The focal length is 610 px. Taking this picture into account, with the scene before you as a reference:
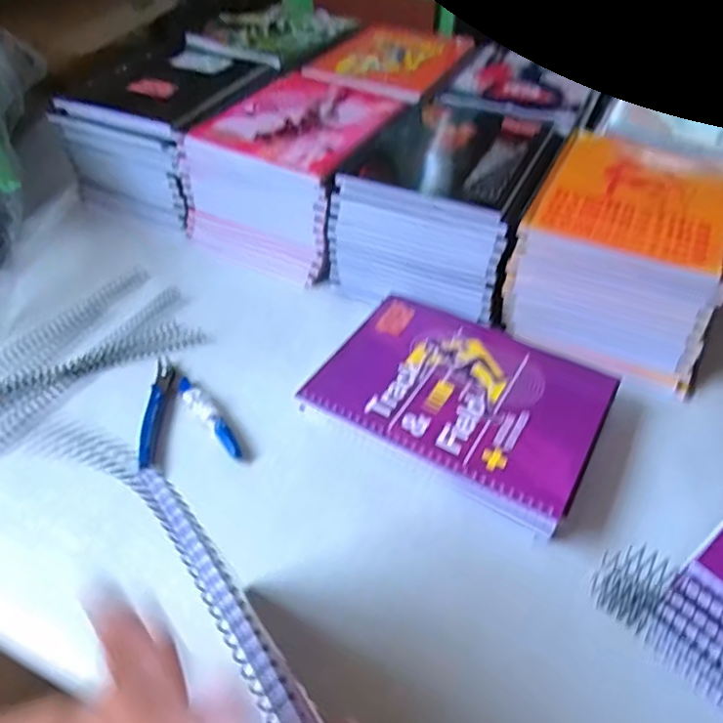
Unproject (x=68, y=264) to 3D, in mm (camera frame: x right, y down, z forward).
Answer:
(-293, -97, 606)

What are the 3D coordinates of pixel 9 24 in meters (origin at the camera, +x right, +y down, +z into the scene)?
(-0.664, -0.635, 1.141)

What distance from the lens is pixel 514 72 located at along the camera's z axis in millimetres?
707

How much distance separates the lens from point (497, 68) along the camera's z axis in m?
0.718

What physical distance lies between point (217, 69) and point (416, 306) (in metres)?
0.411

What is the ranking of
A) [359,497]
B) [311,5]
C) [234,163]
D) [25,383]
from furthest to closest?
1. [311,5]
2. [234,163]
3. [25,383]
4. [359,497]

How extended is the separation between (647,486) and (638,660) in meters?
0.135

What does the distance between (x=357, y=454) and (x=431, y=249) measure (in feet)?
0.637

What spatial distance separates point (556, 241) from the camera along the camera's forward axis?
1.552 ft

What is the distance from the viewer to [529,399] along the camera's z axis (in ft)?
1.451

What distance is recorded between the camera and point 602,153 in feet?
1.860

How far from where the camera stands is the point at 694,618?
319 millimetres

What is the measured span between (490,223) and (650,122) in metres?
0.263

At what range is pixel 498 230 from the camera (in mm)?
484

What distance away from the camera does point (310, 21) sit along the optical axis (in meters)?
0.815

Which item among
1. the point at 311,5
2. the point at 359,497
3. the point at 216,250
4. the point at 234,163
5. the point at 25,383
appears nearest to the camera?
the point at 359,497

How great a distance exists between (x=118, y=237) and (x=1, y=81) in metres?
0.233

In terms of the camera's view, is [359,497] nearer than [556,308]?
Yes

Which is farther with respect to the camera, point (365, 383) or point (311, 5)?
point (311, 5)

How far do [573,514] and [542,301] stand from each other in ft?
0.587

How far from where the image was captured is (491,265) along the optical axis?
1.648 ft

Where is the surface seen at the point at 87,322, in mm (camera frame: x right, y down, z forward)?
(-246, -35, 543)

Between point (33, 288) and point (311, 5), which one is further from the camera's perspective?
point (311, 5)
